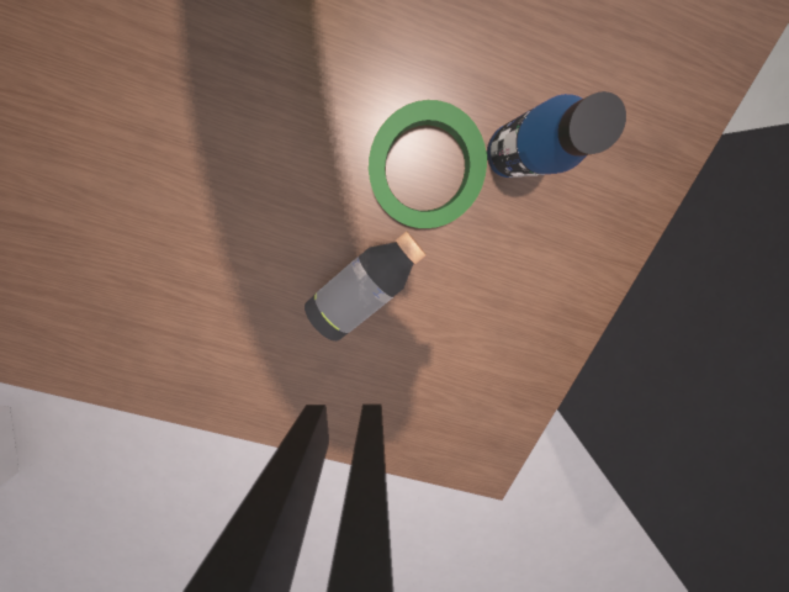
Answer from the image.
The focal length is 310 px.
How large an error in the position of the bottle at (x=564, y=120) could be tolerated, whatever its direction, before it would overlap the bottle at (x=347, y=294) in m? 0.098 m.
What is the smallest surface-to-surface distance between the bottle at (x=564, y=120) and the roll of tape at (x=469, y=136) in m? 0.006 m.
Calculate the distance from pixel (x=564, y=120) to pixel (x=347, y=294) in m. 0.203 m.
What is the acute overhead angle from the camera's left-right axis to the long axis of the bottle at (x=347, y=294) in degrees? 40 degrees.
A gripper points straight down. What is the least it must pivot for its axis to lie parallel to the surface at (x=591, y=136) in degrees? 90 degrees.
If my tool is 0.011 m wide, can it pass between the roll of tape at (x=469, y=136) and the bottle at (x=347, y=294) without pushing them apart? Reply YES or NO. NO.
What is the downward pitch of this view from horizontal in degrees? 70 degrees.
